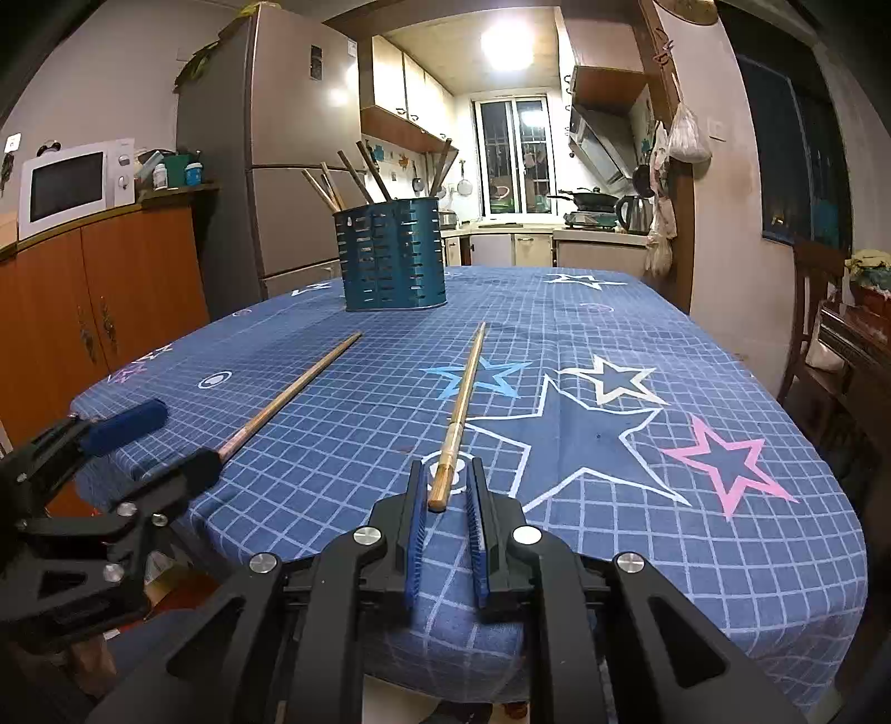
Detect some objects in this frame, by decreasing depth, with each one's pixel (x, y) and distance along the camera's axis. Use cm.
black frying pan: [595, 201], 177.2 cm
gas stove: [606, 221], 174.7 cm
range hood: [603, 141], 155.7 cm
electric kettle: [635, 214], 135.2 cm
teal plastic utensil basket: [390, 253], 40.1 cm
wooden chopstick: [230, 447], 16.0 cm
wooden chopstick: [439, 494], 12.3 cm

